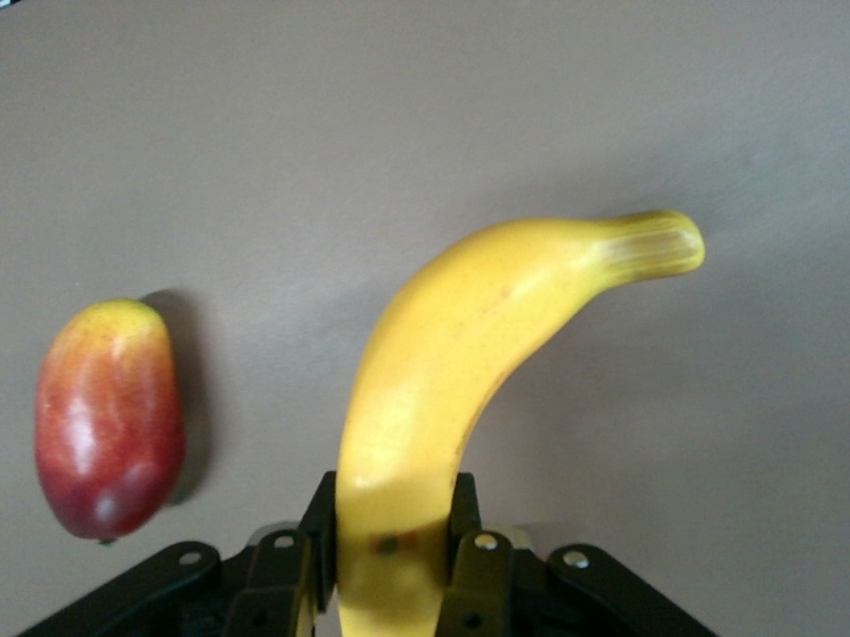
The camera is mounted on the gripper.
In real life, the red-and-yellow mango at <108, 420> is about 113 mm long.
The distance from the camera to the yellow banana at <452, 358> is 122 mm.
